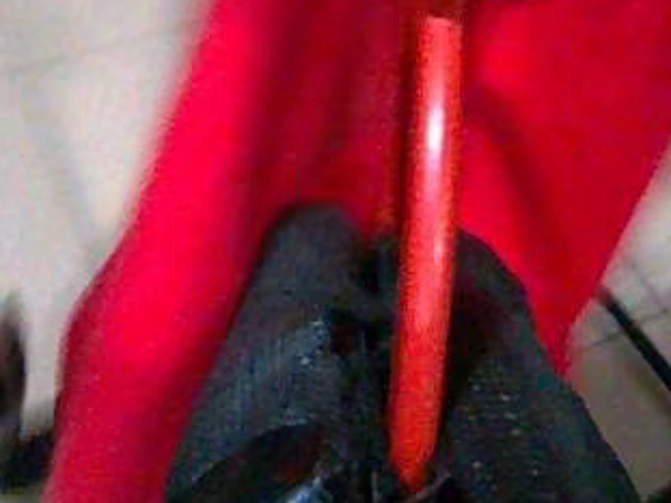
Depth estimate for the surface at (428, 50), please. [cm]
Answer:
It's roughly 6.6 centimeters from the lens.
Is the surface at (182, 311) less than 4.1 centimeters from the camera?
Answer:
No
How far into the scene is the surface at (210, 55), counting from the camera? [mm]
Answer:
I'd estimate 76 millimeters.
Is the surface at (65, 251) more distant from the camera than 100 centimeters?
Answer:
No
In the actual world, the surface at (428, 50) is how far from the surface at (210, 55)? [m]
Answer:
roughly 0.021 meters
